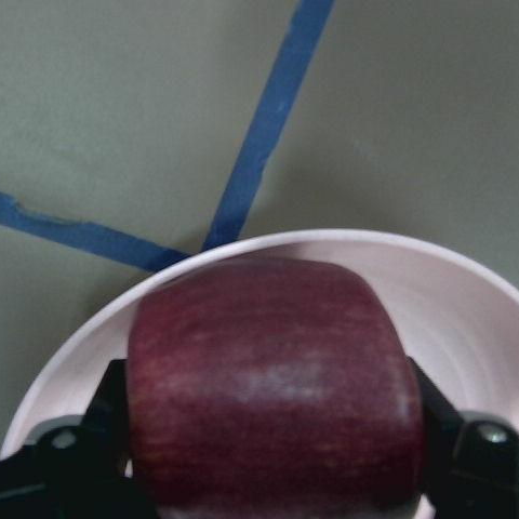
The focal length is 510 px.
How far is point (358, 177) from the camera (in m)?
0.166
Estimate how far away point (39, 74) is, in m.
0.146
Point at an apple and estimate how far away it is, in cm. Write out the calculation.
Position in the image: (276, 406)
Opposite edges: (128, 391), (415, 384)
Span in the image = √((415 - 128)² + (391 - 384)²) = 287 px
True span ≈ 6.6 cm
Distance = focal length · true span / span in the image = 510 · 6.6 / 287 = 11.7 cm
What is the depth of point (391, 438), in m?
0.110
